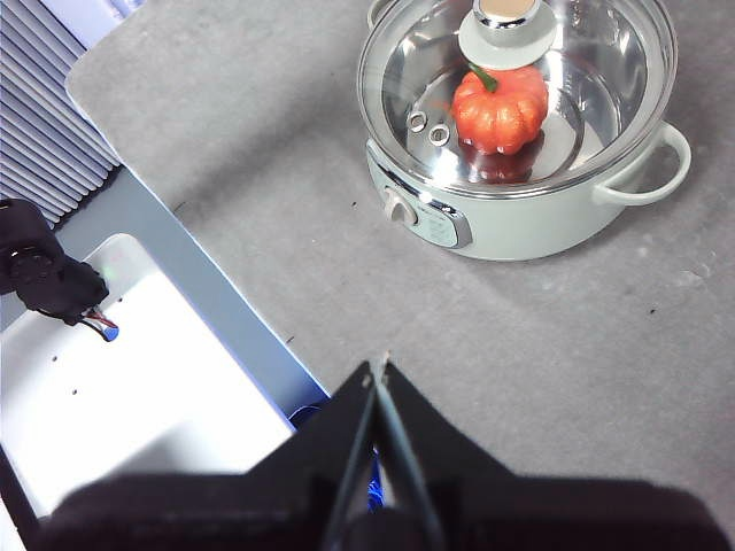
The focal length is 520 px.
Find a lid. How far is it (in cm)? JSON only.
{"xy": [609, 66], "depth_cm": 44.8}
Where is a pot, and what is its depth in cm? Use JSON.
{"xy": [532, 203], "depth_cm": 37.3}
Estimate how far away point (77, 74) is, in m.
0.728
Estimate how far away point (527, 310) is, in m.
0.470
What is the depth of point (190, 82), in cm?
67.2
